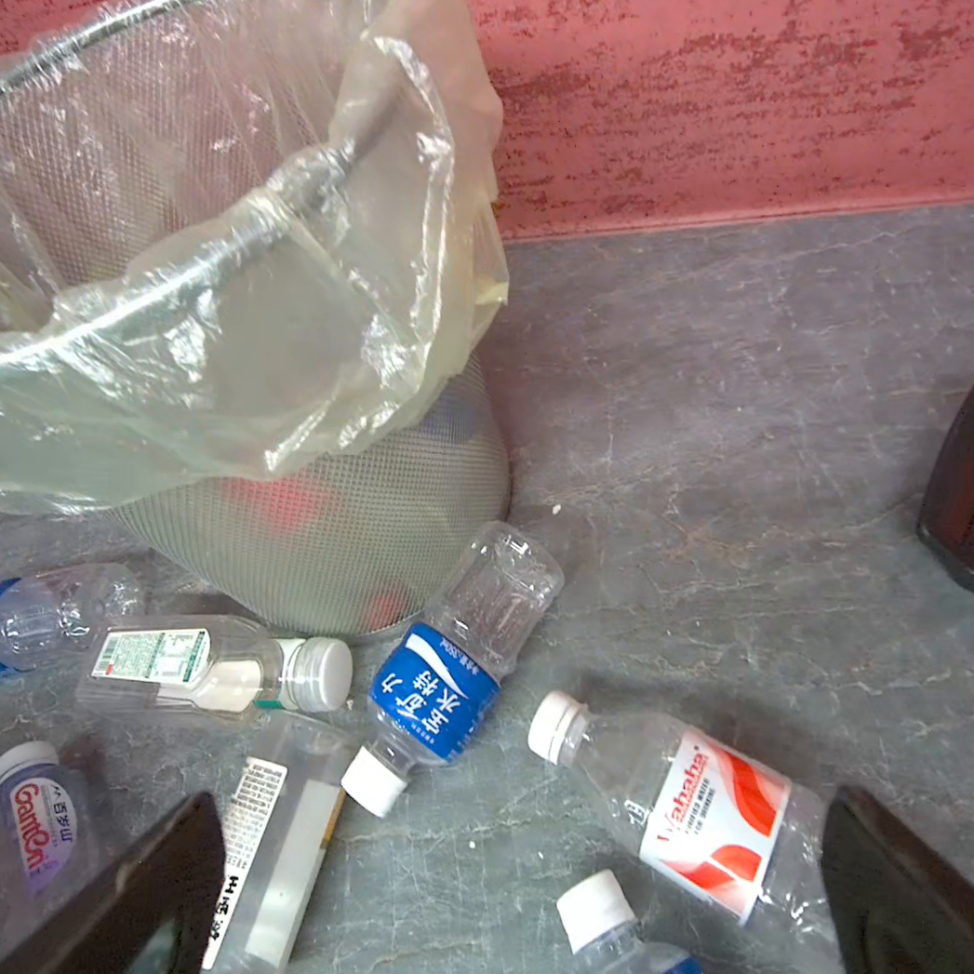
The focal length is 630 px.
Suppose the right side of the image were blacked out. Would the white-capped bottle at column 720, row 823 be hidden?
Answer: yes
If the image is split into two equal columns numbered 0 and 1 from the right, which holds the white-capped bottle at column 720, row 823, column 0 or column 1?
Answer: column 0
